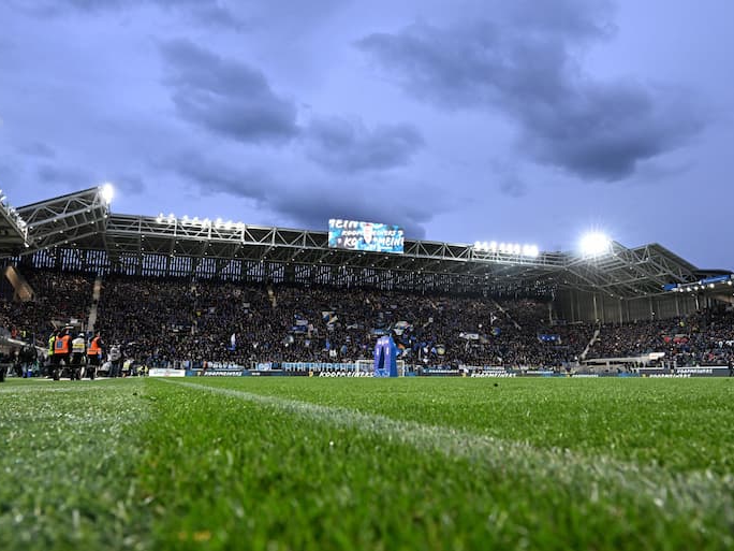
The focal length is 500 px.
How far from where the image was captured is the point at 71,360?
1467 centimetres

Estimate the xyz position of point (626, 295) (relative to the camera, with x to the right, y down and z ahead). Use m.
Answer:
(25.19, 1.99, 48.58)

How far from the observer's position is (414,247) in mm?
39704

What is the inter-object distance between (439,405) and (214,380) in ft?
44.8

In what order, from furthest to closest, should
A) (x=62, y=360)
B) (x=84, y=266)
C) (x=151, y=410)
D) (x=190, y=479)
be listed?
1. (x=84, y=266)
2. (x=62, y=360)
3. (x=151, y=410)
4. (x=190, y=479)

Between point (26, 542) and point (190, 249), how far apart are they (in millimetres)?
41148

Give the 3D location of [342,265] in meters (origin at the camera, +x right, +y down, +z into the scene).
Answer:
(-2.13, -0.84, 43.96)

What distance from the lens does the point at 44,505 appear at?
1319mm

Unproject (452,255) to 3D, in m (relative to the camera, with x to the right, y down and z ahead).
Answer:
(6.90, -1.64, 40.37)

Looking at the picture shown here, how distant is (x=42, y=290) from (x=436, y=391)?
39.2 meters

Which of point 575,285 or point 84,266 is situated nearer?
point 84,266

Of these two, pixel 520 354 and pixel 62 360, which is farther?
pixel 520 354

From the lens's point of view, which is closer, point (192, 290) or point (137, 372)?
point (137, 372)

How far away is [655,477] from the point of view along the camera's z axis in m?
1.63

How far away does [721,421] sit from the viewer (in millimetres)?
3424

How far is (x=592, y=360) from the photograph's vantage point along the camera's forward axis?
148 feet

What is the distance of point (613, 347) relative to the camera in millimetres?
45971

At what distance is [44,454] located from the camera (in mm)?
2119

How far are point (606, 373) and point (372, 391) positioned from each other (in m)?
37.7

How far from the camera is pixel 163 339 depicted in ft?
121

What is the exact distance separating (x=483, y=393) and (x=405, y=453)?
6.48 metres

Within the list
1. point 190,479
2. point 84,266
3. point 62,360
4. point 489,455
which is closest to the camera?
point 190,479

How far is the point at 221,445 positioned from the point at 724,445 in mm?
2331
